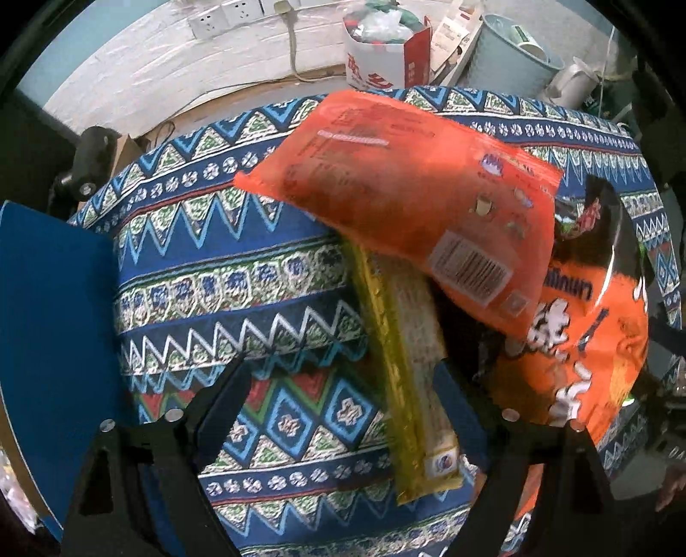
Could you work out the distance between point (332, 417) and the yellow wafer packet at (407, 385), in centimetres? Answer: 5.4cm
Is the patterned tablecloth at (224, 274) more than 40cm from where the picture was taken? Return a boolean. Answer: false
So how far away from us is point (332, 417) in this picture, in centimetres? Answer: 14.1cm
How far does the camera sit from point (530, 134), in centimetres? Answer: 14.4cm
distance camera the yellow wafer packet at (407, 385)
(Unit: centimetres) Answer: 11.5cm
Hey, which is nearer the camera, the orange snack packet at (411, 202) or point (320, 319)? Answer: the orange snack packet at (411, 202)
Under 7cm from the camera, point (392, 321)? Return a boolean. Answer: false
